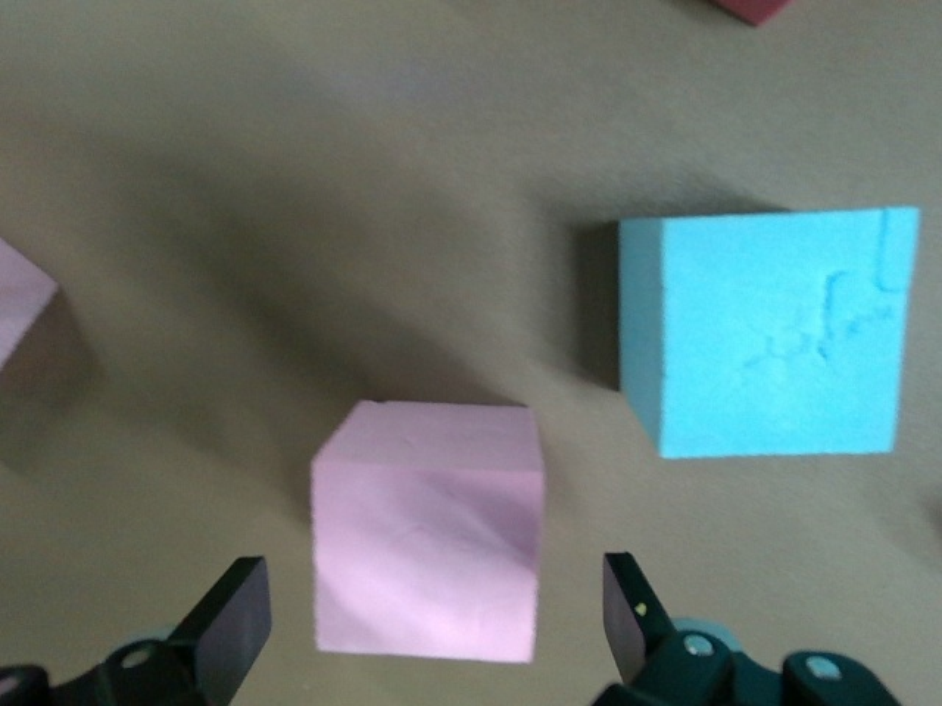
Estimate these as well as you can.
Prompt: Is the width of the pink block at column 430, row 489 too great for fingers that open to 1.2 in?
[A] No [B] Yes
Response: B

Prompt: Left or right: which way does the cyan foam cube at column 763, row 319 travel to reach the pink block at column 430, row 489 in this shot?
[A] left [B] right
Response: A

